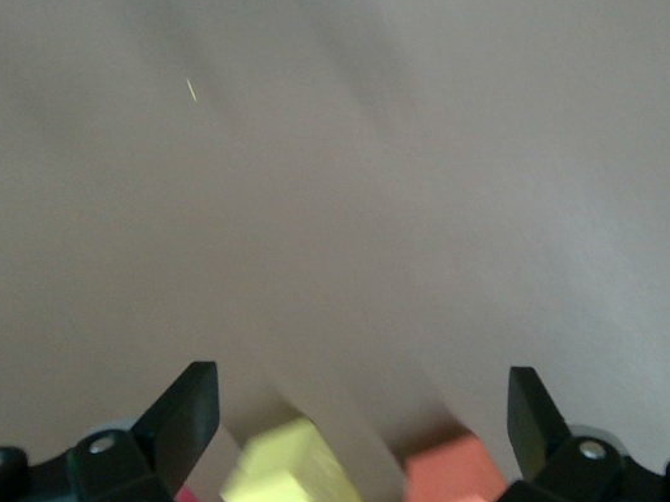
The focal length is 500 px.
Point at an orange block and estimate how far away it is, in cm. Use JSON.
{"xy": [451, 474], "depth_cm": 36.5}
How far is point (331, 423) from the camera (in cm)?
40.2
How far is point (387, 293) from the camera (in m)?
0.368
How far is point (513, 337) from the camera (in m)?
0.368
